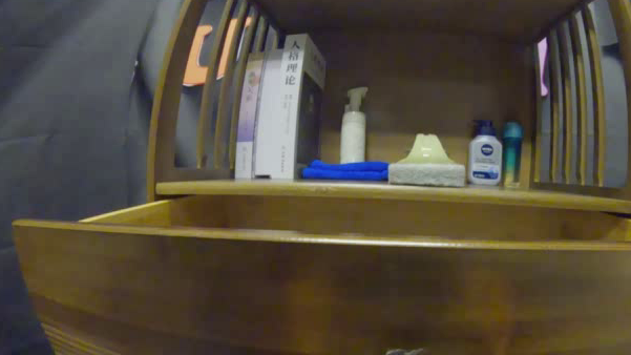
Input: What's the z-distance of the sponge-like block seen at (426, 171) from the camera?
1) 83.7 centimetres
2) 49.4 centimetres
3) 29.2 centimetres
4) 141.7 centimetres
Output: 3
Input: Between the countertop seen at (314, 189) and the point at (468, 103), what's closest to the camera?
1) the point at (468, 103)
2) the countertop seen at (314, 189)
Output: 2
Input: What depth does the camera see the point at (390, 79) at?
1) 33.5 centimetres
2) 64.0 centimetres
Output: 2
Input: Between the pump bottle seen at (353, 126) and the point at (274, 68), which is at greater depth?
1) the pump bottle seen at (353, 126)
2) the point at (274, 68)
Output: 1
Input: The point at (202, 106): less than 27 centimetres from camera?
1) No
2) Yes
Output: 1
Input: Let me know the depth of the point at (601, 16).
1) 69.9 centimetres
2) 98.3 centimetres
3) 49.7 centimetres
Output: 1
